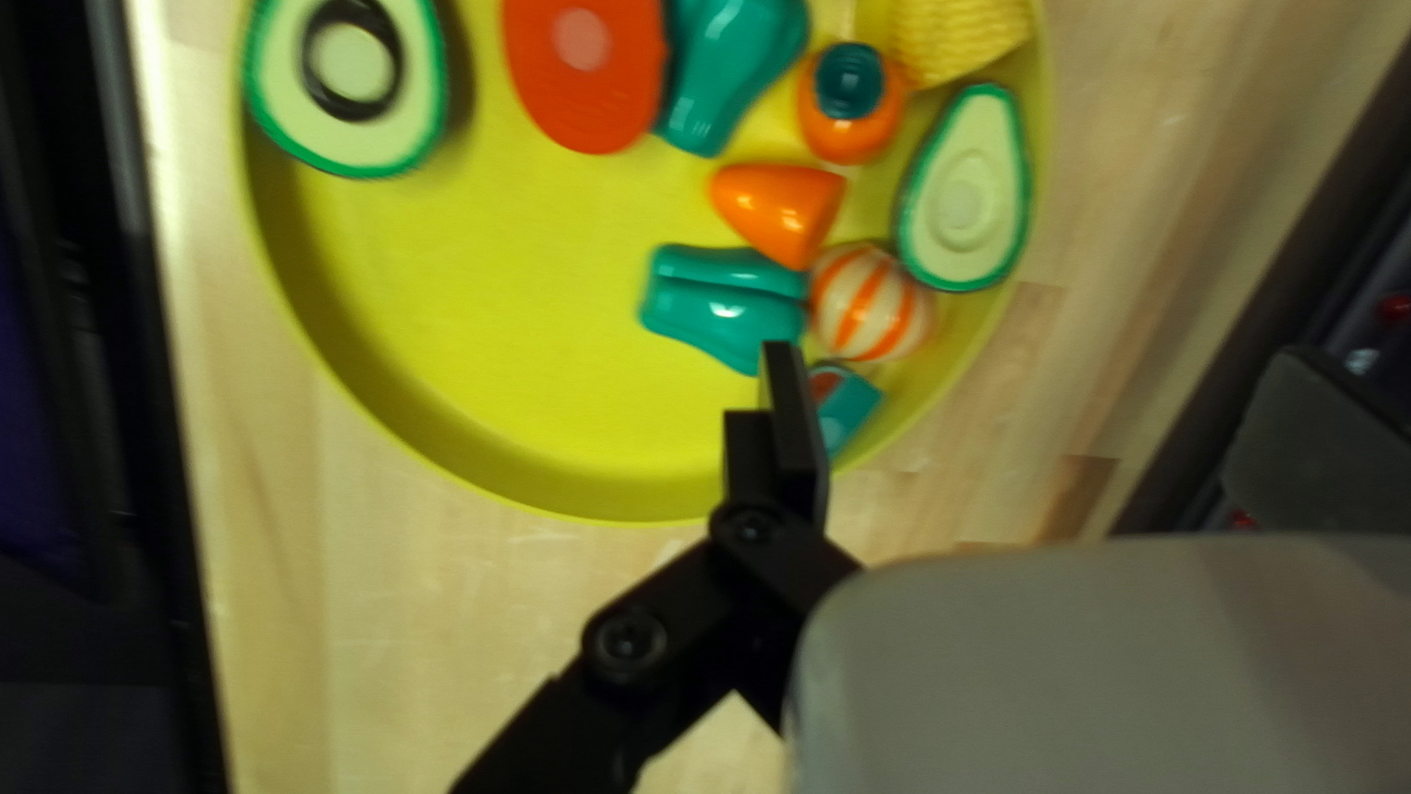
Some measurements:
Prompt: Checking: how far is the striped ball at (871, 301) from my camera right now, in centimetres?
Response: 26.9

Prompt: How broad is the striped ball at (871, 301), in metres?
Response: 0.044

